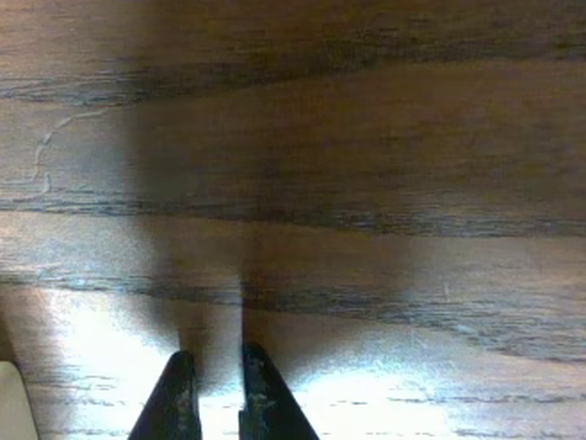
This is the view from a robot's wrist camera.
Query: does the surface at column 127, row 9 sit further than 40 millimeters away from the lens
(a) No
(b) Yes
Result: (b)
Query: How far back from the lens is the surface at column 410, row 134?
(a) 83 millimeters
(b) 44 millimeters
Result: (a)
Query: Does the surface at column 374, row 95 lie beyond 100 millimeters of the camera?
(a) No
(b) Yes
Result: (a)
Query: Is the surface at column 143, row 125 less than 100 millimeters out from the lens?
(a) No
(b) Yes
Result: (b)
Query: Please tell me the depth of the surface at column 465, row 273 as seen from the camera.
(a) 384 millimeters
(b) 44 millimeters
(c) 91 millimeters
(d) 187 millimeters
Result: (c)
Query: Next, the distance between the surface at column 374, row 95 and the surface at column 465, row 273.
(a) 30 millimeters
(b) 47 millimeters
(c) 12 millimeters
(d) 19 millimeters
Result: (a)
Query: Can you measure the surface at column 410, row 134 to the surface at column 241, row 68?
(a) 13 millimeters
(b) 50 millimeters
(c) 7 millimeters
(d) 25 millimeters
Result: (d)
